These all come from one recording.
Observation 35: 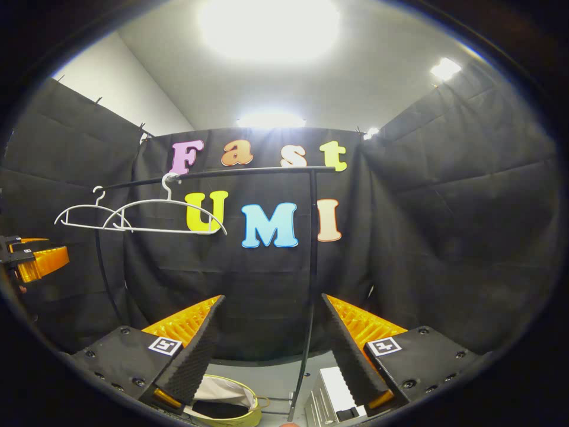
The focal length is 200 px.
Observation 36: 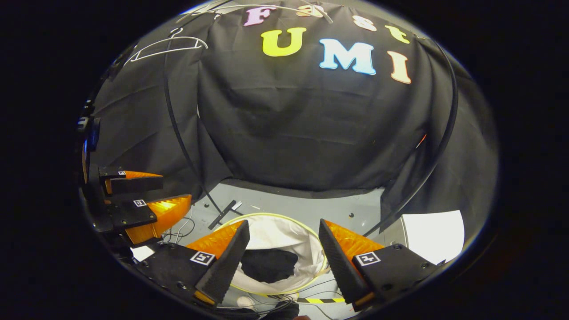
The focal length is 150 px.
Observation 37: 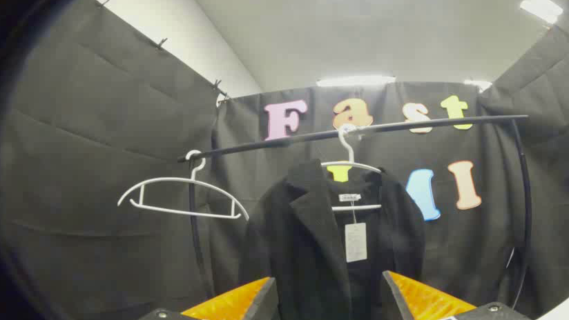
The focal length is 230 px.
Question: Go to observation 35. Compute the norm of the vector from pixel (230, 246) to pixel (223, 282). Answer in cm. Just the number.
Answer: 24.6

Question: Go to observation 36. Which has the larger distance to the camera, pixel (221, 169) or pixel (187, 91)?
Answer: pixel (221, 169)

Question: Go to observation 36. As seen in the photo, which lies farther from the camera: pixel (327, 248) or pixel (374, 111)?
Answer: pixel (374, 111)

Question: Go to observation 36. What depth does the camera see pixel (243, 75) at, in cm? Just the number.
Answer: 69.3

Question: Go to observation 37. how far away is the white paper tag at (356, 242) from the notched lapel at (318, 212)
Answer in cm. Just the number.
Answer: 18.9

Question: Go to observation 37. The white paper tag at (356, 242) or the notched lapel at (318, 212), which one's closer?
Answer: notched lapel

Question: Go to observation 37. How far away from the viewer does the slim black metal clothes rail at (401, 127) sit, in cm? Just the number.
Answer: 43.5

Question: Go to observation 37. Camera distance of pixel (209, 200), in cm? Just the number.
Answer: 116.9

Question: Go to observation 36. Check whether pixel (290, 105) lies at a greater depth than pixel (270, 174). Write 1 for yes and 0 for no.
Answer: 0

